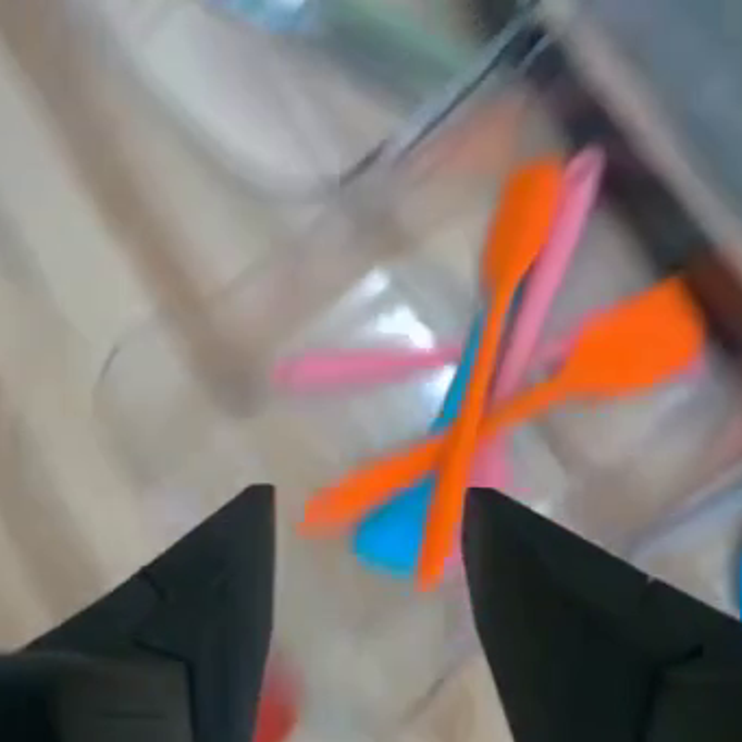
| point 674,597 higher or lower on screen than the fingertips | lower |
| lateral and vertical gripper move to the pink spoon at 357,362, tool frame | right 1.3cm / down 5.1cm |
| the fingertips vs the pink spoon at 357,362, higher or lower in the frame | lower |
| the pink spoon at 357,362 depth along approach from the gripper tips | 23.9cm |
